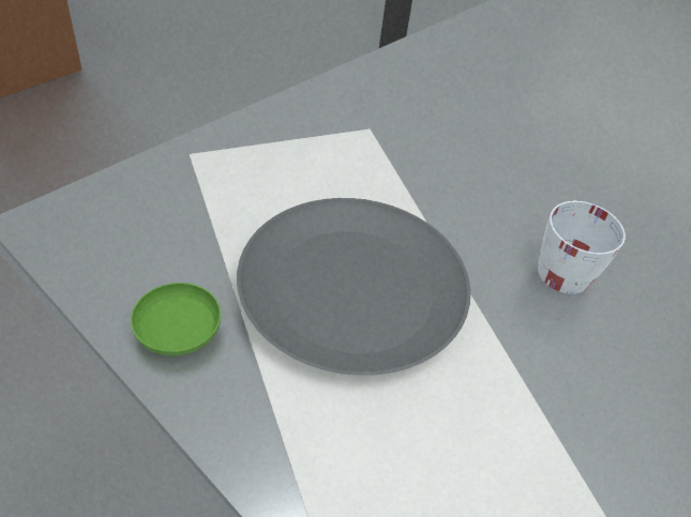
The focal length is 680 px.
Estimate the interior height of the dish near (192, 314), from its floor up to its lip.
0.5 inches
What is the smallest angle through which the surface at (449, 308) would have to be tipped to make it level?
26 deg
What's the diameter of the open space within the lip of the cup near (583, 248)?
2.6 inches
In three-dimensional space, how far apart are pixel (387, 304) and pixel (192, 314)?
6.8 inches
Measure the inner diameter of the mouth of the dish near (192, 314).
2.8 inches
